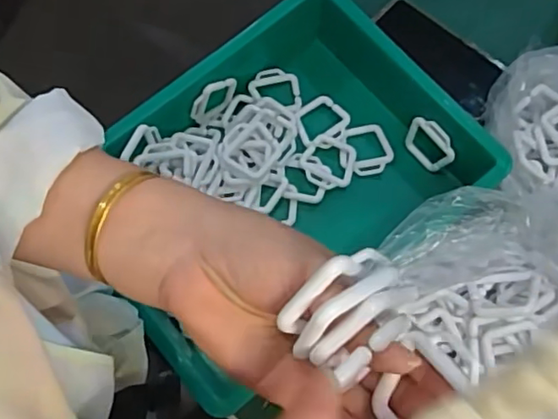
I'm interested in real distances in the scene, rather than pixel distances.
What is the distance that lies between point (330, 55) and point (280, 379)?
0.427 m

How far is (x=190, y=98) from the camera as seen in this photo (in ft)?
1.869

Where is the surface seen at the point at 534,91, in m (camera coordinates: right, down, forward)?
(0.241, -0.111, 0.566)

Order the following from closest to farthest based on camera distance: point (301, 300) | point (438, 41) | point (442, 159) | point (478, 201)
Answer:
1. point (301, 300)
2. point (478, 201)
3. point (442, 159)
4. point (438, 41)

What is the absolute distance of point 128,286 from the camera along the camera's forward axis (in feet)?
0.948

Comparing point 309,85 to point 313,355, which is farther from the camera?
point 309,85

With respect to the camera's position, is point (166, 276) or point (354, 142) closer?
point (166, 276)

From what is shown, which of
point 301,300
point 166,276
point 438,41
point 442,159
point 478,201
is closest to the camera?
point 301,300

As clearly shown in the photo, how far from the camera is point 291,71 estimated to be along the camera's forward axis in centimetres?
63.4

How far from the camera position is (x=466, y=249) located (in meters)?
0.480

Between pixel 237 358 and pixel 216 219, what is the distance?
0.066 meters

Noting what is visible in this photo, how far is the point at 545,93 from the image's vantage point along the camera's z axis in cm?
56.7

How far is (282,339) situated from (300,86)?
0.404 metres

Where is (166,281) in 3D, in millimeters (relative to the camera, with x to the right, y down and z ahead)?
(-53, 34, 278)

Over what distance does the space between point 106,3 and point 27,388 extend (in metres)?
1.626

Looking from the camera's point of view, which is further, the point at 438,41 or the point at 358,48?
the point at 438,41

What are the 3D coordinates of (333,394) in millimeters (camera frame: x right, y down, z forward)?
(21, 72, 233)

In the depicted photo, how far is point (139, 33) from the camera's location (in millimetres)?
1664

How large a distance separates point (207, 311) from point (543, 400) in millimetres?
150

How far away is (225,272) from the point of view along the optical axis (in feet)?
0.877

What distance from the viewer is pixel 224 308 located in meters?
0.273

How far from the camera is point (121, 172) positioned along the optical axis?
29.9 cm

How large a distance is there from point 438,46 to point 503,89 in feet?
0.408
